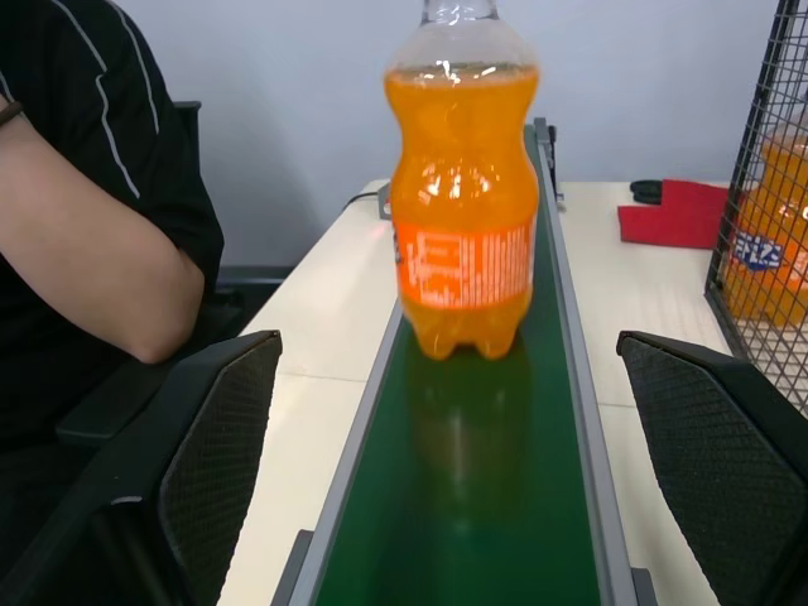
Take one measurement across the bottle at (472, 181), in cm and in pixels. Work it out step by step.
Real size ≈ 5.9 cm
Edge pixels: (392, 181), (537, 181)
Size in the image = 537 − 392 = 145 px
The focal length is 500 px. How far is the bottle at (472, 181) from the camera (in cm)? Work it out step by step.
Distance = focal length × real size / size in the image = 500 × 5.9 / 145 = 20.3 cm
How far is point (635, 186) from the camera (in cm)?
55.2
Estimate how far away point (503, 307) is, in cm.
20.5
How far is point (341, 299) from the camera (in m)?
0.437
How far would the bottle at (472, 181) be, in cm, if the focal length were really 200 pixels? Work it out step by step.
Distance = focal length × real size / size in the image = 200 × 5.9 / 145 = 8.1 cm
